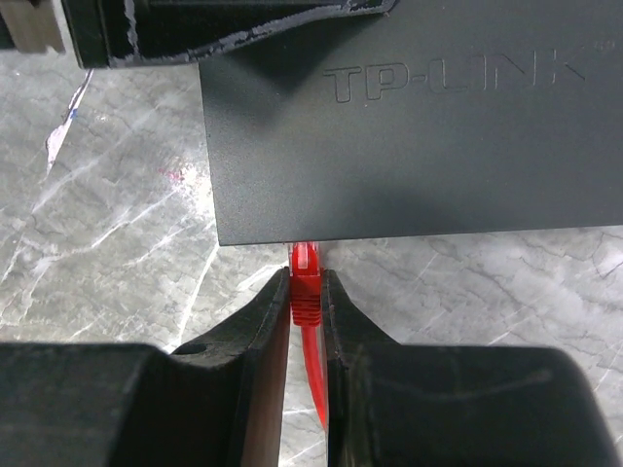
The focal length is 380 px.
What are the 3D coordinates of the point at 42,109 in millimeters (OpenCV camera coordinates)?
(-115, -51, 158)

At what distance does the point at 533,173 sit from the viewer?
119 millimetres

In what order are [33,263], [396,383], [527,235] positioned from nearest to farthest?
[396,383] < [527,235] < [33,263]

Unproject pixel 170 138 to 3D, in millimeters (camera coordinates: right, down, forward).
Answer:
(-60, -38, 154)

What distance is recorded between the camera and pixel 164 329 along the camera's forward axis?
0.169 m

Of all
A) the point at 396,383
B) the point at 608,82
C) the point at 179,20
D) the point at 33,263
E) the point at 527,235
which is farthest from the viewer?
the point at 33,263

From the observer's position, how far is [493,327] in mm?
154

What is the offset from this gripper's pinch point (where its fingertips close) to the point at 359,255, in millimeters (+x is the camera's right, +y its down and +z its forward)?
(22, -9, 5)

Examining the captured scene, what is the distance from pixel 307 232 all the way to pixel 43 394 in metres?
0.100

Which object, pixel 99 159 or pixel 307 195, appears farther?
pixel 99 159

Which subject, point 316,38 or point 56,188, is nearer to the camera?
point 316,38

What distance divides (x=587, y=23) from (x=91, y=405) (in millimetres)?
146

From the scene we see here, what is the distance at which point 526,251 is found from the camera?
0.483 ft

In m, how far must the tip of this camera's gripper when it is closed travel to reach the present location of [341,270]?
0.016

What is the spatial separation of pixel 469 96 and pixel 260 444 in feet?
0.360

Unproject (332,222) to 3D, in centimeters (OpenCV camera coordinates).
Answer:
(0.5, -0.3, 12.8)

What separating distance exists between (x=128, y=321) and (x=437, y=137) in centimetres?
15.0

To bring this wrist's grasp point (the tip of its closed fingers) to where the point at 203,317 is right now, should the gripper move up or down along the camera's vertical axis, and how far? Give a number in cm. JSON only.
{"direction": "down", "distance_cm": 1.9}

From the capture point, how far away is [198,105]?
15.1cm

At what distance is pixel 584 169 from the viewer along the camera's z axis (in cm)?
11.7

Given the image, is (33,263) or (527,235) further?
(33,263)

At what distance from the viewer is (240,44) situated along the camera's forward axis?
0.288ft

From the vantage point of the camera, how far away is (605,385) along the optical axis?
0.502ft

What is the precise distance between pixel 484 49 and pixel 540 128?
30 mm

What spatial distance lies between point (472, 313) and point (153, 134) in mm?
148

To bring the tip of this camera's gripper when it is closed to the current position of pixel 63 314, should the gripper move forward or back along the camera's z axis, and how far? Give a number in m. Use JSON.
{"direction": "forward", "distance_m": 0.024}

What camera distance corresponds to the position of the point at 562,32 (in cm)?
11.1
